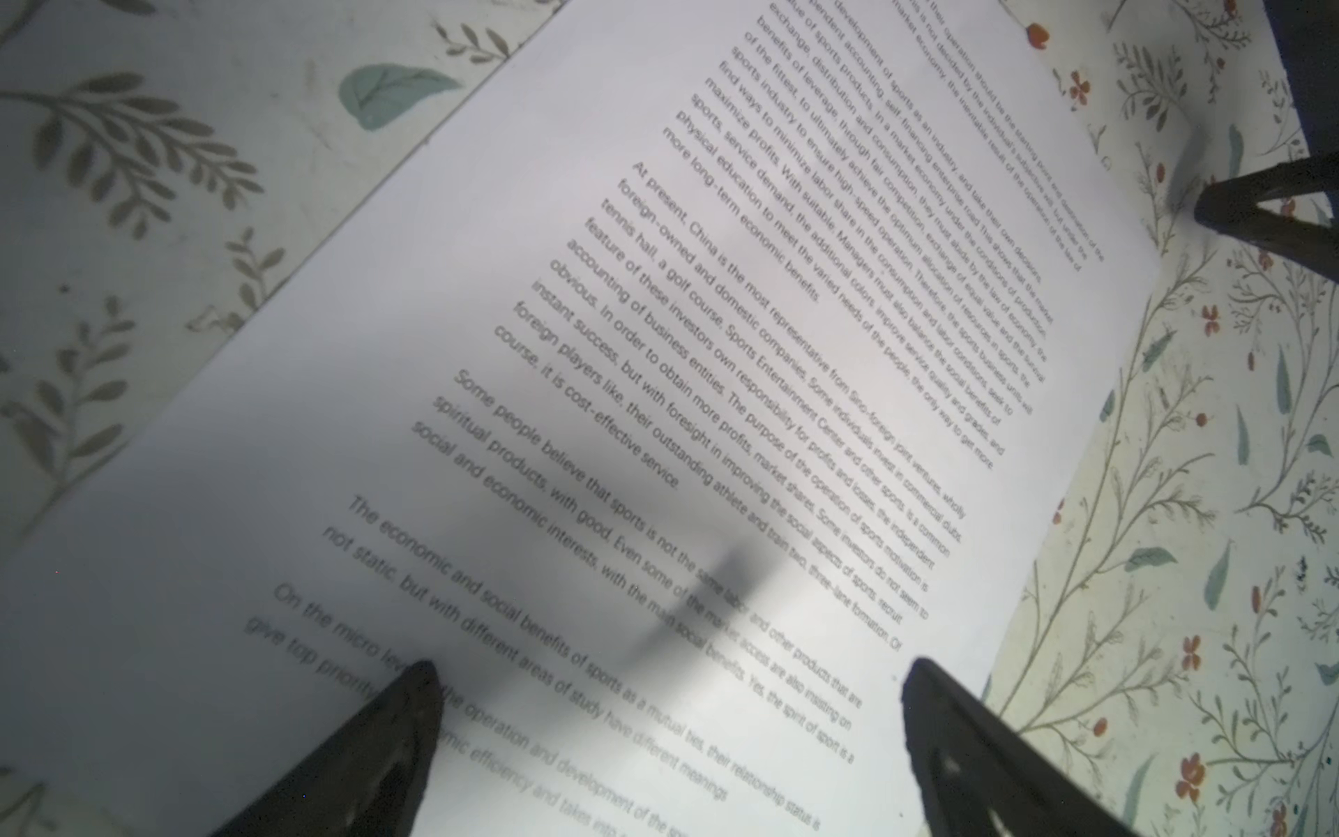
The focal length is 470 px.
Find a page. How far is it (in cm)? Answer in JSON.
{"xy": [644, 431], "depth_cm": 11.5}
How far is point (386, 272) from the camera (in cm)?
9.7
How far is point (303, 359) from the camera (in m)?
0.092
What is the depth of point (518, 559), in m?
0.104
